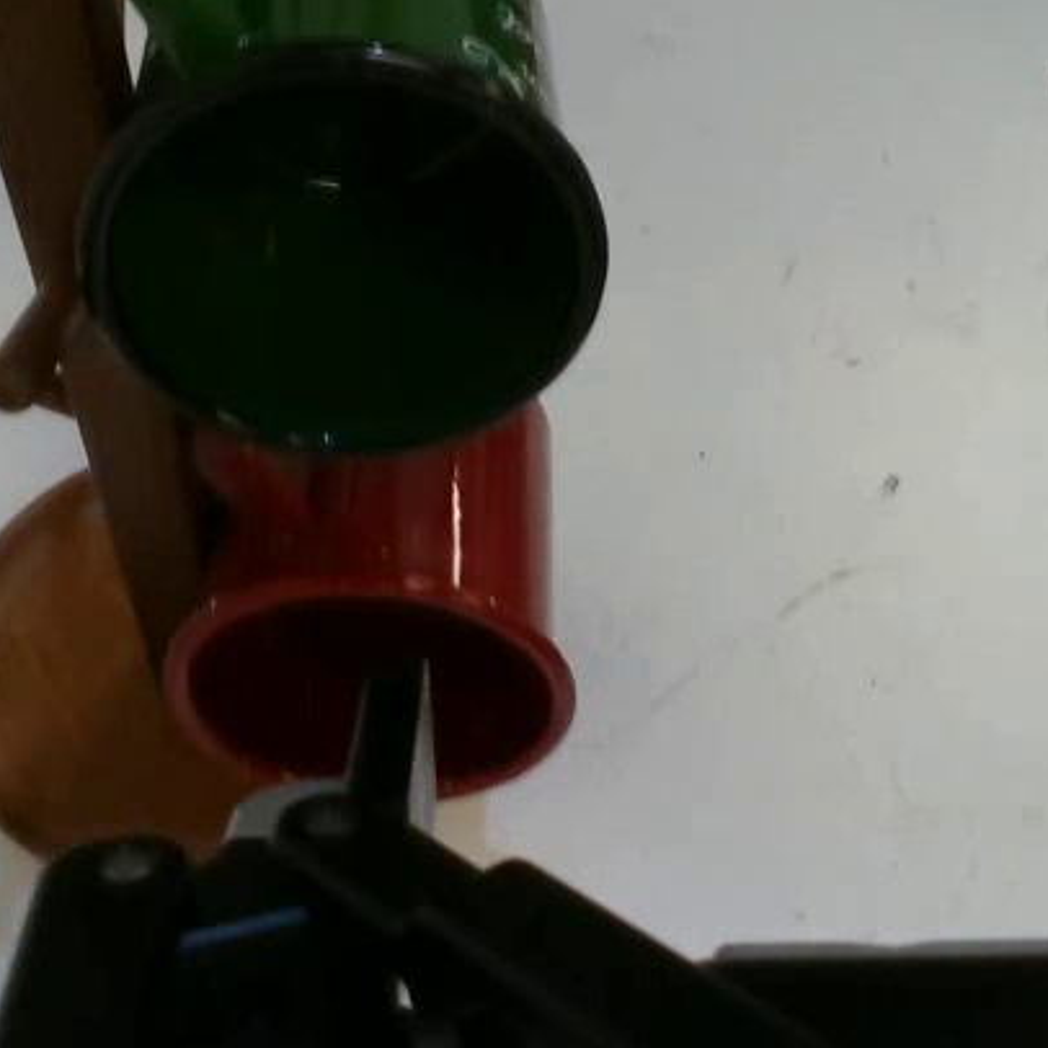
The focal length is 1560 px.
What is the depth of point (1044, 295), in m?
0.563
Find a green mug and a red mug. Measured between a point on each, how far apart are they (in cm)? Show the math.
Green mug: at (344, 236), depth: about 32.2 cm
Red mug: at (357, 566), depth: about 34.4 cm
Difference in the image plane: about 7.0 cm
Depth difference = 34.4 - 32.2 = 2.2 cm
Distance = sqrt(difference in the image plane^2 + depth difference^2) = sqrt(7.0^2 + 2.2^2) = 7.3 cm
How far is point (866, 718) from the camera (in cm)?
46.8
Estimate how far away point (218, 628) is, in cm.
36.2
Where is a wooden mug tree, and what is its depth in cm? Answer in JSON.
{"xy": [68, 610], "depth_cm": 47.1}
